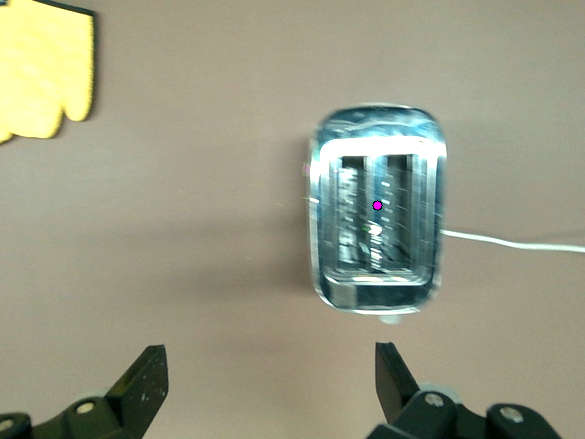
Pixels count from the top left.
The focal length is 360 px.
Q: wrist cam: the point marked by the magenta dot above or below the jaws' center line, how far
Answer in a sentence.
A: You need 0.048 metres up.
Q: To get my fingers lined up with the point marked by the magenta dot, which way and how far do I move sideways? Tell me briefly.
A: 0.112 metres to the right, roughly.
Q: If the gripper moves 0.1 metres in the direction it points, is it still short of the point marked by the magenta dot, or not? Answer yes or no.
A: yes
